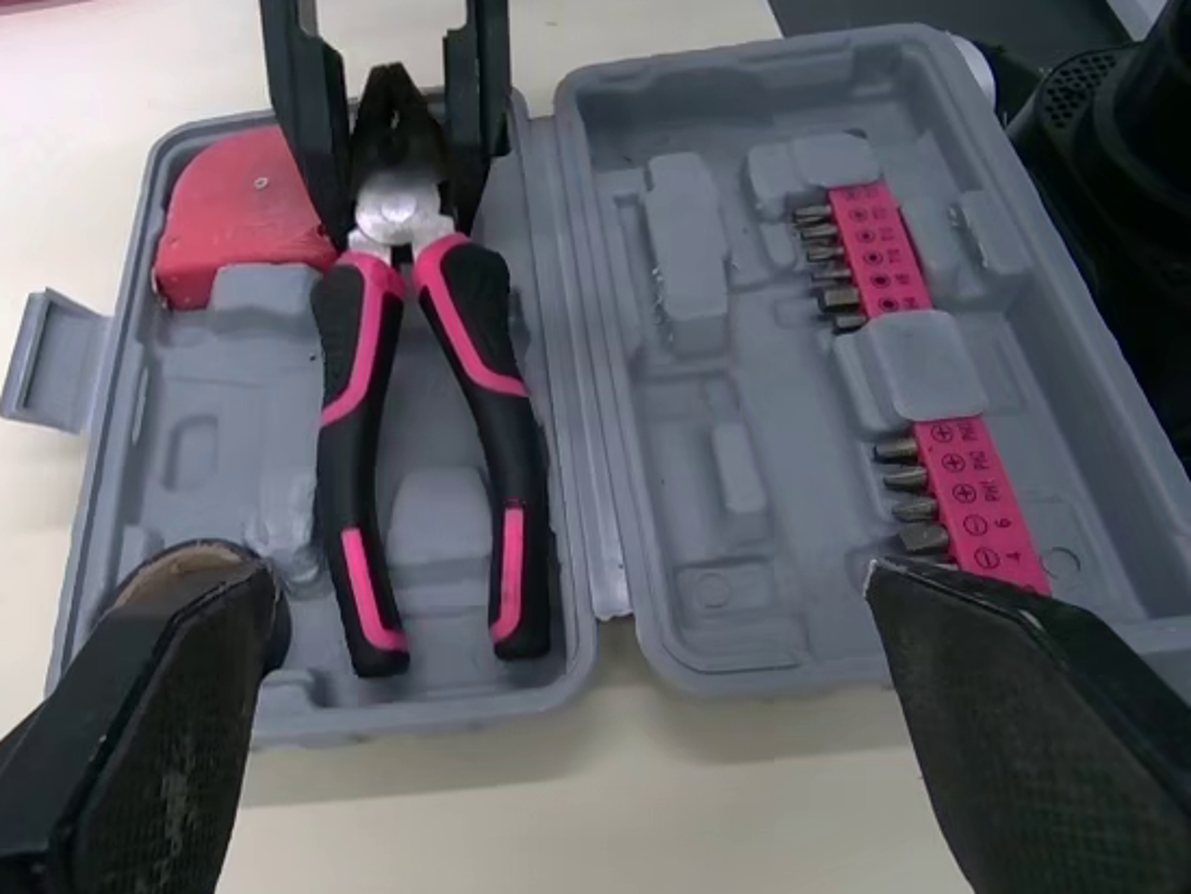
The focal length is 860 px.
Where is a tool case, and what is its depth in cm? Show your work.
Pixel: (721, 506)
Opposite edges: (27, 420), (1119, 354)
Apparent span = √((1119 - 27)² + (420 - 354)²) = 1094 px
Real span ≈ 25.6 cm
Distance from the camera = focal length × real span / apparent span = 860 × 25.6 / 1094 = 20.1 cm
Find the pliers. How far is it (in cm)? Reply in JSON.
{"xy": [402, 220], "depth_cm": 20.8}
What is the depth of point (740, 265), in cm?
22.8
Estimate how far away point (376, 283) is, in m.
0.199
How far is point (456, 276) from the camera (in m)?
0.195
